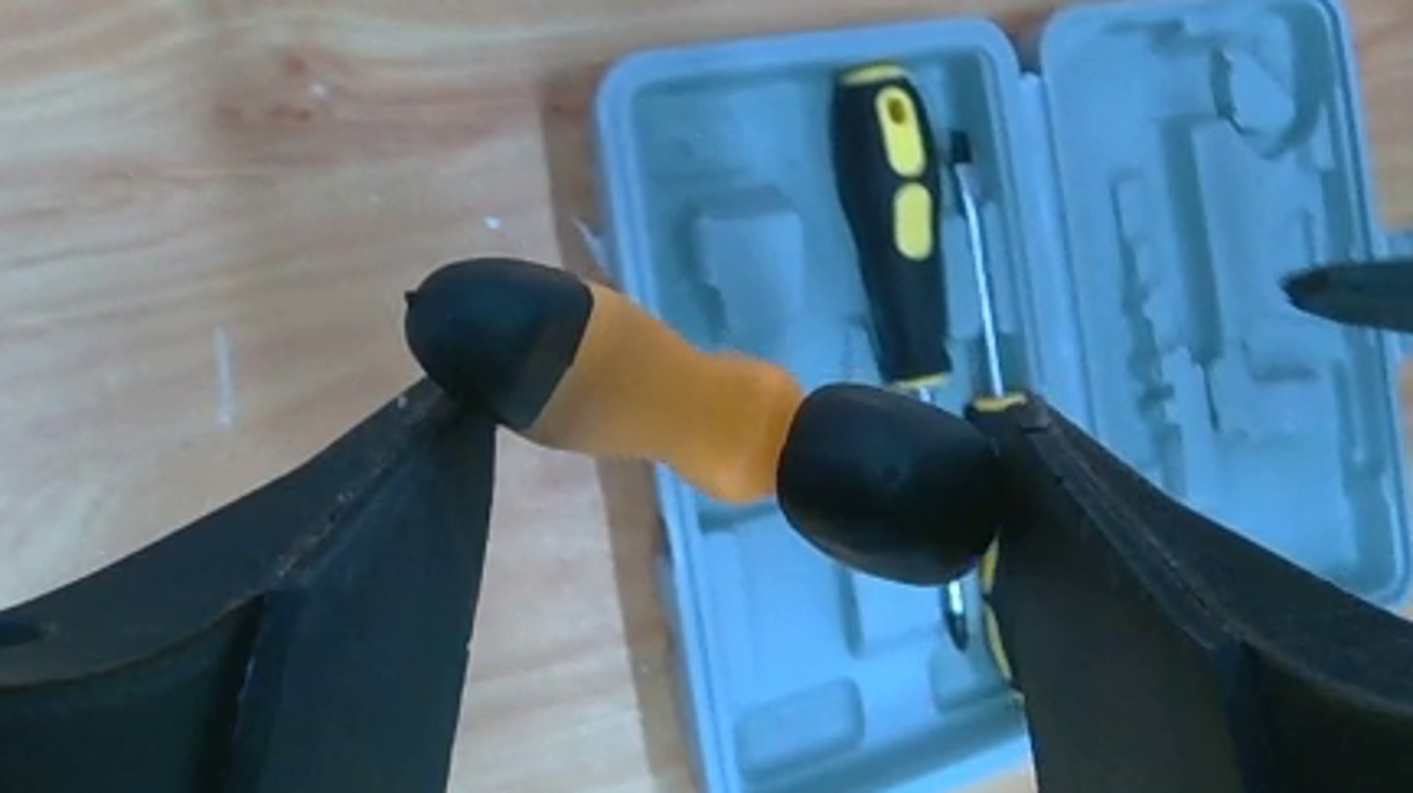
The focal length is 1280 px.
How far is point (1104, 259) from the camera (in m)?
0.381
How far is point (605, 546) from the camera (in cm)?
32.2
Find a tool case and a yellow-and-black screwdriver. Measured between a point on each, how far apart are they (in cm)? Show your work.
Tool case: pixel (1173, 161), depth ~ 39.0 cm
Yellow-and-black screwdriver: pixel (882, 145), depth ~ 32.5 cm
Offset in the image plane ~ 9.5 cm
Depth offset = 39.0 - 32.5 = 6.5 cm
Straight-line distance = sqrt(offset in the image plane**2 + depth offset**2) = sqrt(9.5**2 + 6.5**2) = 11.5 cm
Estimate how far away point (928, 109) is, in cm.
35.1
